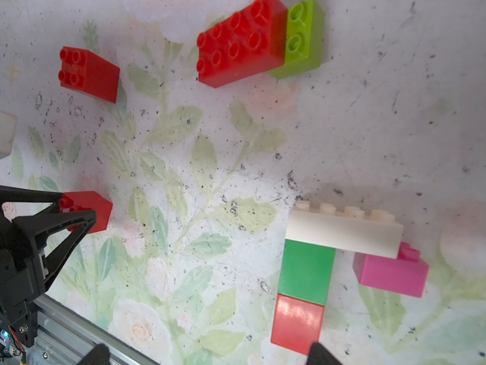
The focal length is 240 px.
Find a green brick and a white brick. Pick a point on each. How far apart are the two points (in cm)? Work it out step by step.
Green brick: pixel (305, 271), depth ≈ 16.1 cm
White brick: pixel (344, 232), depth ≈ 14.7 cm
Difference in the image plane ≈ 3.2 cm
Depth difference = 16.1 - 14.7 = 1.4 cm
Total distance = sqrt(difference in the image plane^2 + depth difference^2) = sqrt(3.2^2 + 1.4^2) = 3.5 cm
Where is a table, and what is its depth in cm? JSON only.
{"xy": [205, 173], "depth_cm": 21.5}
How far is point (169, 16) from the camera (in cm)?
20.9
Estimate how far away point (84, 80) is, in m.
0.21
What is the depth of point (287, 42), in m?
0.15
